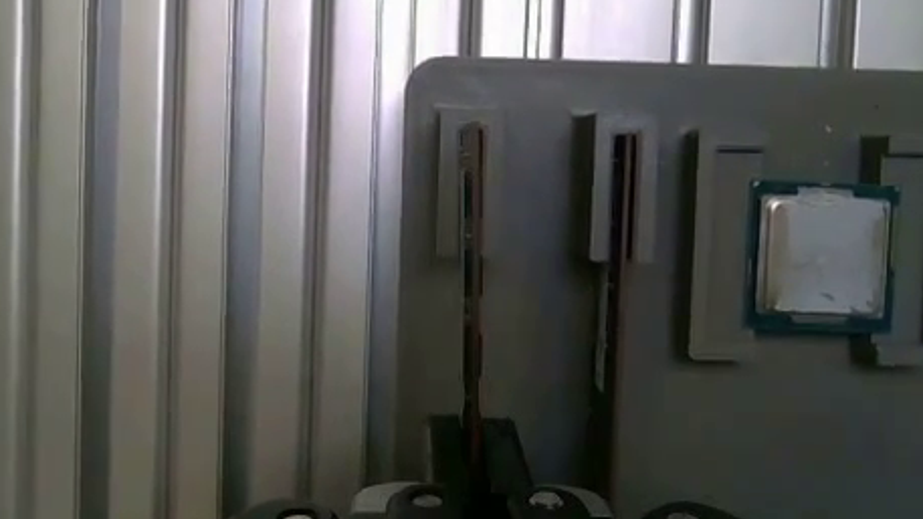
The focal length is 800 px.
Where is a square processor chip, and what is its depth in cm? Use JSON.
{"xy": [821, 277], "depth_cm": 19.4}
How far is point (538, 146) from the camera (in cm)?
20.4
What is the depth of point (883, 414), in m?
0.21
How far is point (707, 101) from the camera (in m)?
0.20
